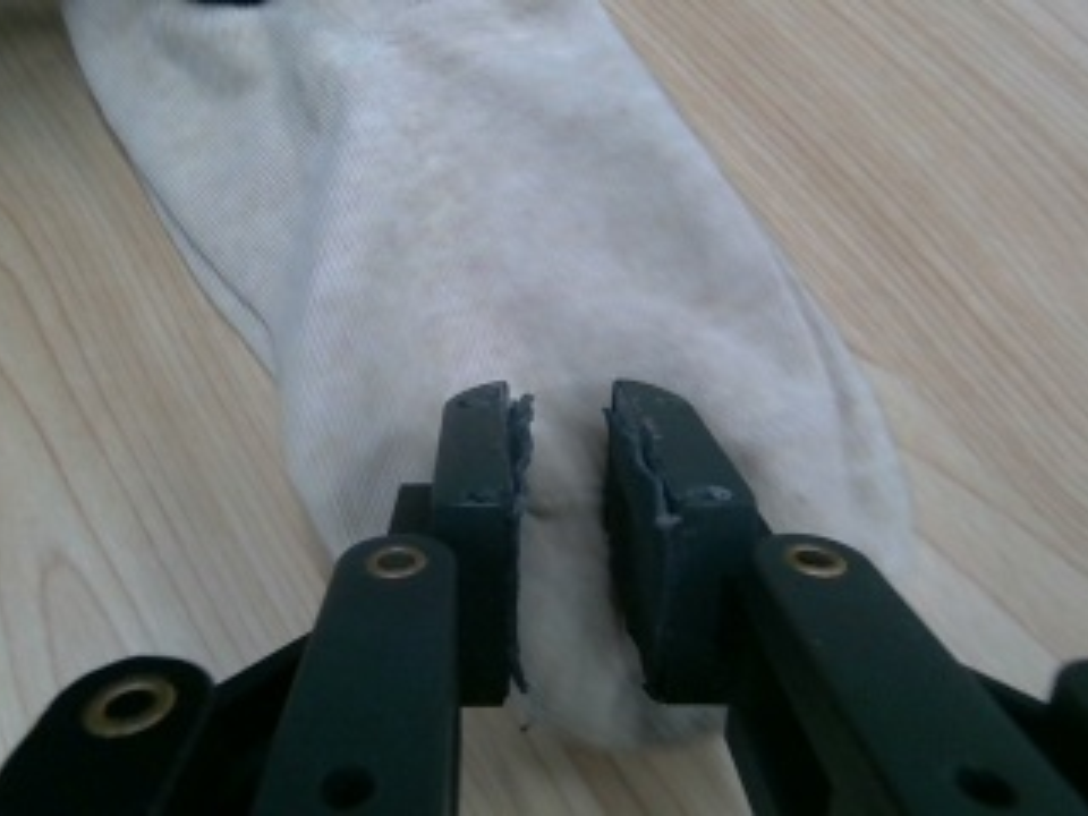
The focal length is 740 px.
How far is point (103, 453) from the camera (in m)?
0.128
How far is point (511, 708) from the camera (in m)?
0.088
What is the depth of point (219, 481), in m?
0.124
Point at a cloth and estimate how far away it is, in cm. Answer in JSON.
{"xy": [457, 212], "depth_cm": 12.1}
